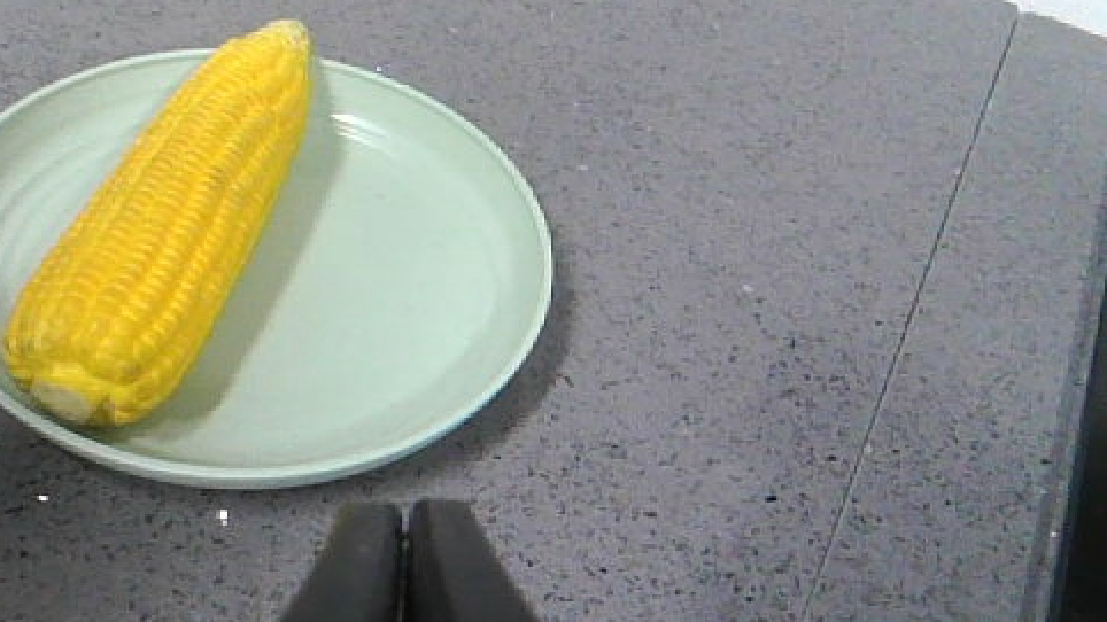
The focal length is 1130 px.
camera range to the green plate: 36.8 cm.
the cob at (115,315) grip opening: 4.7 cm.
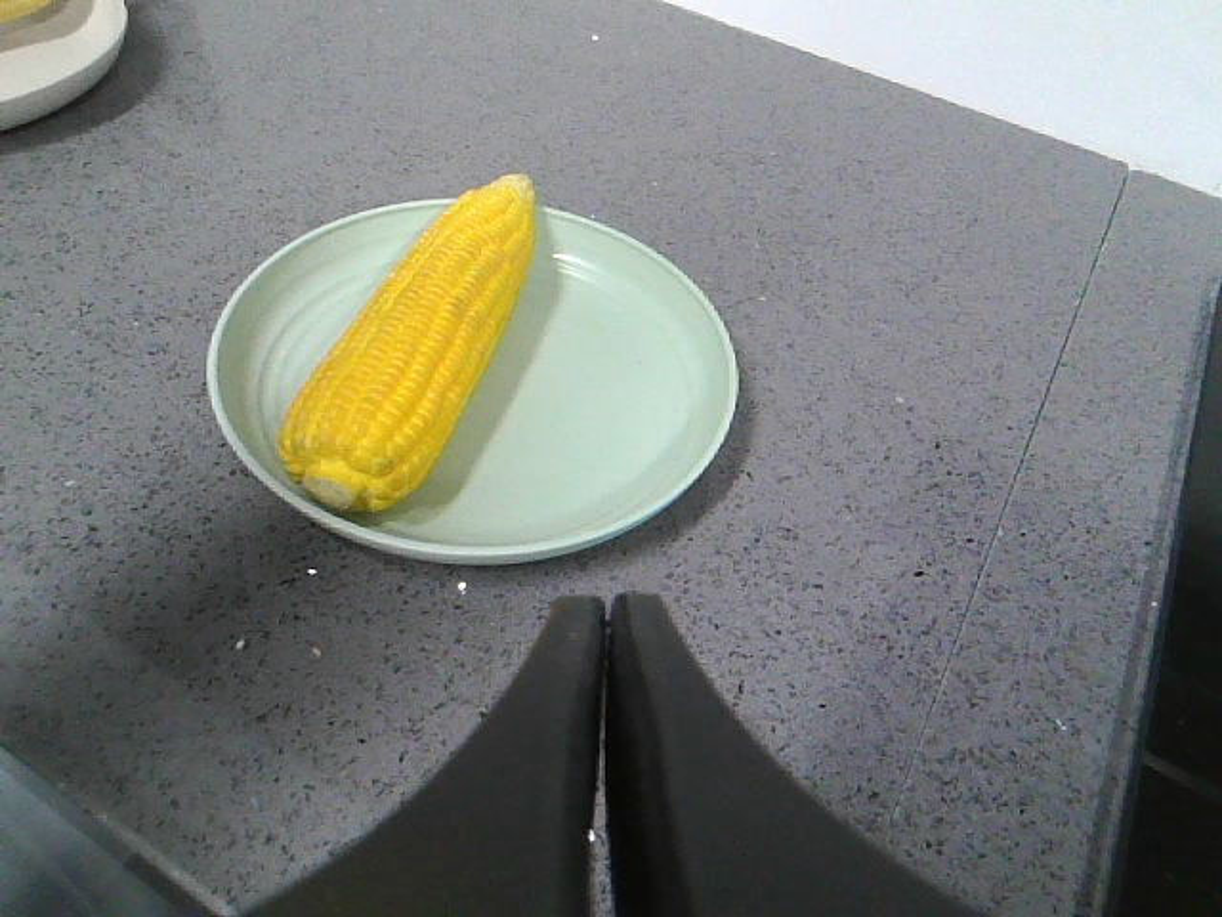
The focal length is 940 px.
camera range to the cob at (371,421): 30.3 cm.
